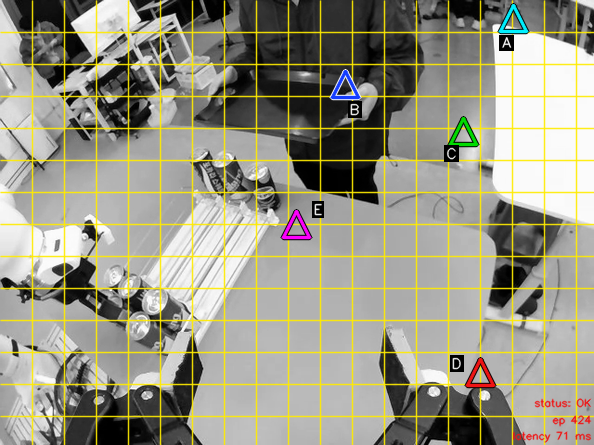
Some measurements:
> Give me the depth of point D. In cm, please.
122.4 centimeters.
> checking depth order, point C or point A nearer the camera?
Point C.
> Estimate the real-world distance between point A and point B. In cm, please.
404.4 centimeters.
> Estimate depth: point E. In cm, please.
73.5 centimeters.
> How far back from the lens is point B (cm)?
68.5 centimeters.
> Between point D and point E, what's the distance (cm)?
112.2 centimeters.
